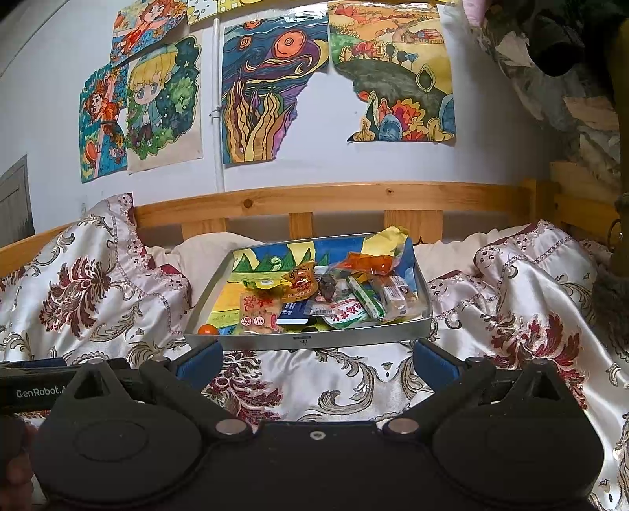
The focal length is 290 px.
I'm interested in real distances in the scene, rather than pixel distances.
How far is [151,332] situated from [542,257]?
0.607 metres

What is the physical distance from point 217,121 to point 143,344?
516 millimetres

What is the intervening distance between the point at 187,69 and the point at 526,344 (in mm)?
874

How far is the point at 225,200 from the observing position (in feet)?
1.955

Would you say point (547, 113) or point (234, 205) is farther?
point (234, 205)

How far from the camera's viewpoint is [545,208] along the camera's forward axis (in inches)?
18.19

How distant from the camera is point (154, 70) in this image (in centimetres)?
56.7

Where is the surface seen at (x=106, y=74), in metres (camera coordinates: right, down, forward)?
(-0.664, -0.621, 0.579)

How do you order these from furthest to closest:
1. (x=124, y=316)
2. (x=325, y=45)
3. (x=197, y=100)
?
1. (x=197, y=100)
2. (x=325, y=45)
3. (x=124, y=316)

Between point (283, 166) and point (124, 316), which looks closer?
point (124, 316)

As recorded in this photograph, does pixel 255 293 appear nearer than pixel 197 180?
Yes

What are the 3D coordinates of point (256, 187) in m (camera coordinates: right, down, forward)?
(-0.141, -0.193, 0.646)

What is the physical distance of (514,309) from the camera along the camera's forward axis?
30.3cm

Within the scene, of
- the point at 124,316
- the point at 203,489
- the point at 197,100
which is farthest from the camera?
the point at 197,100

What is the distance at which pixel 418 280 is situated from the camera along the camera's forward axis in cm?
43.1

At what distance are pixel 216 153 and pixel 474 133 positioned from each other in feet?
1.945

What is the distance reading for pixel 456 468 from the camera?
4.2 cm

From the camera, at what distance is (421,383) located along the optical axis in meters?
0.288

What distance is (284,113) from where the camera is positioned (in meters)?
0.580

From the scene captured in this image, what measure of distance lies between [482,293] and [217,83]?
70.2 cm

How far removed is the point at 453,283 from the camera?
0.403 meters

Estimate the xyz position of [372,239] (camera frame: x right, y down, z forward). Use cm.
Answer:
(10.5, -6.2, 55.9)

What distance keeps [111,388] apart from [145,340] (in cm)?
38.9
